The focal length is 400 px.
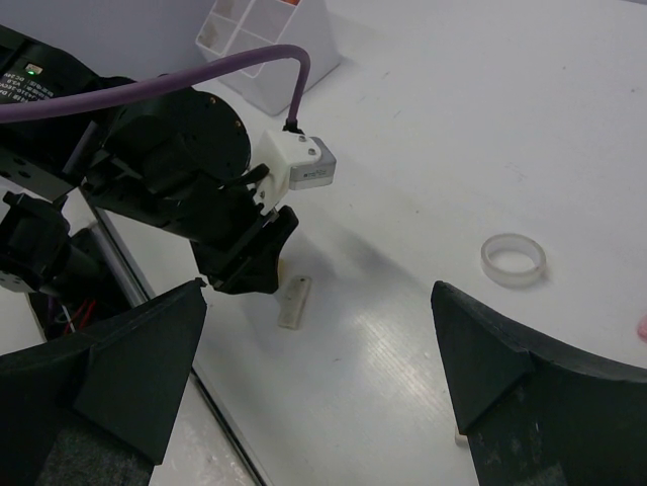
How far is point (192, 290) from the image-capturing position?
0.138 meters

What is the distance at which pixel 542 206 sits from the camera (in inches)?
15.55

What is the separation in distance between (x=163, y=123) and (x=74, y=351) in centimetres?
17.0

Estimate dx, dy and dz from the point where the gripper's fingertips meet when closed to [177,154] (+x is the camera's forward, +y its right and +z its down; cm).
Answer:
(8.5, -8.6, -7.0)

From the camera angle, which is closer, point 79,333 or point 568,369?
point 568,369

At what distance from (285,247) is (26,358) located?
1.249ft

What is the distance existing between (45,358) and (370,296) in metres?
0.335

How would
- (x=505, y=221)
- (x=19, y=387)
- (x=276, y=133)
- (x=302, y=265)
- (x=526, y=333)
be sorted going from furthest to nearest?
1. (x=302, y=265)
2. (x=505, y=221)
3. (x=276, y=133)
4. (x=526, y=333)
5. (x=19, y=387)

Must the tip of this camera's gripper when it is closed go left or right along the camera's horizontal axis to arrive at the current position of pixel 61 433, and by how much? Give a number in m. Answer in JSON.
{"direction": "left", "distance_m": 0.044}

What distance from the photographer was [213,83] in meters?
0.687

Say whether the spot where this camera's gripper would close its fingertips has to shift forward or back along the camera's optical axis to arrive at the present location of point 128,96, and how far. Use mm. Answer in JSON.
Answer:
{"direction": "forward", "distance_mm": 33}

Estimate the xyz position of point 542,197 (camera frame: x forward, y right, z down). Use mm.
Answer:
(400, 213, -43)

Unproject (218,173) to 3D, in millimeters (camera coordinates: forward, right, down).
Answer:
(255, -73, -43)

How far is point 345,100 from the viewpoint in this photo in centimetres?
56.5

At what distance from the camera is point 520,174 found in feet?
1.381

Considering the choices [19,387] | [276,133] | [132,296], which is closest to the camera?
[19,387]

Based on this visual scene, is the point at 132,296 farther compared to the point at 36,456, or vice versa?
the point at 132,296

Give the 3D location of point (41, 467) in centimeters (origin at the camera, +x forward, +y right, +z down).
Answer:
(7.0, -5.2, 4.1)

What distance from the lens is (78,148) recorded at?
9.21 inches

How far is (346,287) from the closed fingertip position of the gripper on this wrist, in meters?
0.263

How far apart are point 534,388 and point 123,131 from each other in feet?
0.777

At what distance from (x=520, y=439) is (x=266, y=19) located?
639mm

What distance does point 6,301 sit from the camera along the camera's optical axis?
540 mm

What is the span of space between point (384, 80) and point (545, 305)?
37.6 cm

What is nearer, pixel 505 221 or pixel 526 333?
pixel 526 333

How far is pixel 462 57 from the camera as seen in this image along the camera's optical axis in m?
0.544

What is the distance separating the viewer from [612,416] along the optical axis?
0.053 meters
